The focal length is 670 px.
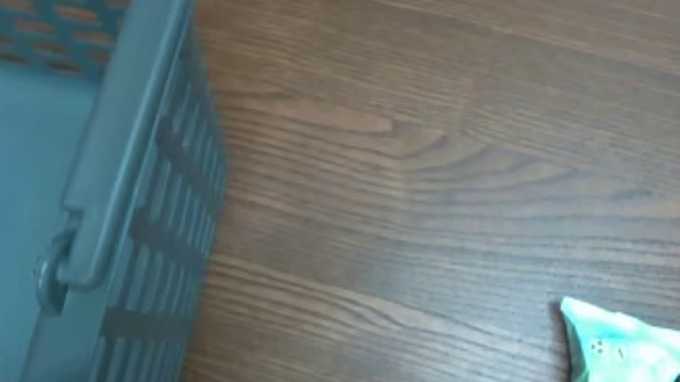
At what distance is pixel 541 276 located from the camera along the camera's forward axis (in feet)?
1.454

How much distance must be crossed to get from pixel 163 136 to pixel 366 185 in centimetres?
22.0

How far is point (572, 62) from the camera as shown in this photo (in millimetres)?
480

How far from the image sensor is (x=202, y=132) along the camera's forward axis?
33.2 cm

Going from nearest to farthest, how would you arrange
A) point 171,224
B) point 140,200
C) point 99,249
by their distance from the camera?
1. point 99,249
2. point 140,200
3. point 171,224

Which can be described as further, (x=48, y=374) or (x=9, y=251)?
(x=9, y=251)

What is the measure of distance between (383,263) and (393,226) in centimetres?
2.6

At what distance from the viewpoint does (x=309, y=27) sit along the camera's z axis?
49.6 centimetres

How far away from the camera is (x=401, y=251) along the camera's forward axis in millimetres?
452

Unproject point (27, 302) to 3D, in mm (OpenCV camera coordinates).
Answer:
(-202, 73, 445)

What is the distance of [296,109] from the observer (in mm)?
480

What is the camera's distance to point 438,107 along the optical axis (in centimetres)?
47.6

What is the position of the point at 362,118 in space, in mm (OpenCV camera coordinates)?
(17, -52, 477)

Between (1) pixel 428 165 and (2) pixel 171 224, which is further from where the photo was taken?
(1) pixel 428 165

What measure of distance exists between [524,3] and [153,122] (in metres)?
0.382

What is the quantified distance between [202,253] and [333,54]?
0.181 meters

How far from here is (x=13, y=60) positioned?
0.470 m

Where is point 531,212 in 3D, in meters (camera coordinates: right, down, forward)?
(0.132, 0.015, 0.454)

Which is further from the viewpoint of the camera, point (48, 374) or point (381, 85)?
point (381, 85)

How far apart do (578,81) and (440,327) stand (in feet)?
0.672

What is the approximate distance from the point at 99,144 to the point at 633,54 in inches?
16.54

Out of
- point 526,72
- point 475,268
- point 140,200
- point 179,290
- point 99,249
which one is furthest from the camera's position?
point 526,72

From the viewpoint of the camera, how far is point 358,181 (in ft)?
1.526
